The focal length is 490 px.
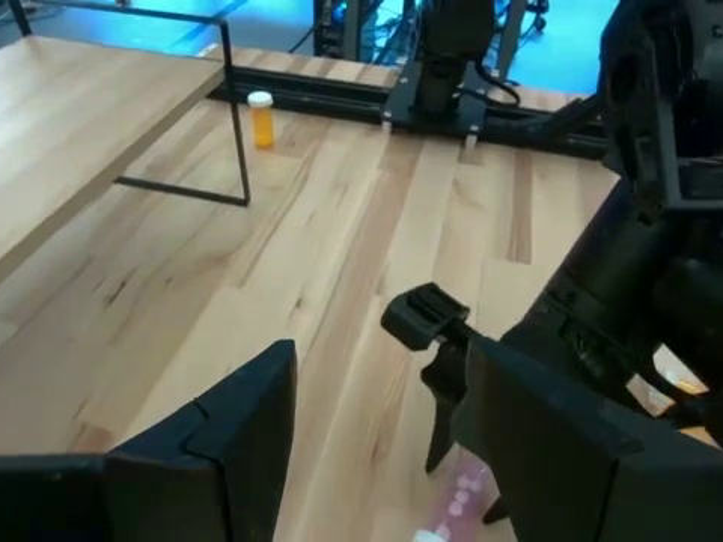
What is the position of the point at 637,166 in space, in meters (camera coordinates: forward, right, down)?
(0.187, 0.103, -0.039)

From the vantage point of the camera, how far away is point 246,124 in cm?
62.4

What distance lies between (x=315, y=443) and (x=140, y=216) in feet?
0.992

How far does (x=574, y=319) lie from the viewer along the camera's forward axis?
229mm

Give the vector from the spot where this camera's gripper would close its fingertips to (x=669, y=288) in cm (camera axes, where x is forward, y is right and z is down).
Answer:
(8.2, 11.3, -1.4)

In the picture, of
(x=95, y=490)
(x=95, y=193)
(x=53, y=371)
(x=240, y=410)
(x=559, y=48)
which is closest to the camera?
(x=95, y=490)

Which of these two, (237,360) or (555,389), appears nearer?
(555,389)

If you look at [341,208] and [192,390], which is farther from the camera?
[341,208]

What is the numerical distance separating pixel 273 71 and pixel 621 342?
616 mm

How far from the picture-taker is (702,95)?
0.172m

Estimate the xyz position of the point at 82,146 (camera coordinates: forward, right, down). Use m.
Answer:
(0.301, -0.178, -0.079)

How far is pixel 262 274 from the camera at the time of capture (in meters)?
0.433

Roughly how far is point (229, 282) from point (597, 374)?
0.984 ft

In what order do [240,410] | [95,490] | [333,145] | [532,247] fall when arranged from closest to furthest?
[95,490]
[240,410]
[532,247]
[333,145]

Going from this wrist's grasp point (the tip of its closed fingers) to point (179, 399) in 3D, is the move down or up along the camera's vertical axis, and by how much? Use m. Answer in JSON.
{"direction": "down", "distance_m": 0.072}

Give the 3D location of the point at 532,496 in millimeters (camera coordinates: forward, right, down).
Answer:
(79, 27, 36)

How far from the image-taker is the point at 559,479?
71mm

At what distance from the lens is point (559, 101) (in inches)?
27.95

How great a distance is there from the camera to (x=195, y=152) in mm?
571

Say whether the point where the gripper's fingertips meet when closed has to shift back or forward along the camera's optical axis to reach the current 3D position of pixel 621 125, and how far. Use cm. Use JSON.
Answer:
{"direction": "forward", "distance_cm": 8.5}

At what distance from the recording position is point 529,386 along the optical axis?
0.263ft

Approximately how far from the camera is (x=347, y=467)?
0.314 meters

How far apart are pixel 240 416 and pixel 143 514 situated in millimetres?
28

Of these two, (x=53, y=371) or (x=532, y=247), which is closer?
(x=53, y=371)

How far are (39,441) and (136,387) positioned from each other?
6.7cm

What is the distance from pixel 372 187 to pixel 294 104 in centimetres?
20.1

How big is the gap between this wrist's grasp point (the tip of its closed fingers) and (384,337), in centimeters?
28.4
